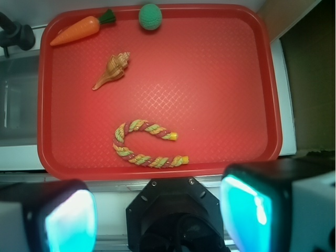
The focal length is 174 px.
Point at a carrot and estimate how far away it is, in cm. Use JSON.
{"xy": [79, 30], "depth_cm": 27.9}
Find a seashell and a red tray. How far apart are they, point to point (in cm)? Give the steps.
Seashell: pixel (111, 70), depth ≈ 26.7 cm
Red tray: pixel (220, 79), depth ≈ 29.3 cm
Difference in the image plane ≈ 17.8 cm
Depth difference = 29.3 - 26.7 = 2.6 cm
Distance = √(difference in the image plane² + depth difference²) = √(17.8² + 2.6²) = 18.0 cm
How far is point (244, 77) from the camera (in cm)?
29.5
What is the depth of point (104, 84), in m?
0.286
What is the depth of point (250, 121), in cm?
28.7
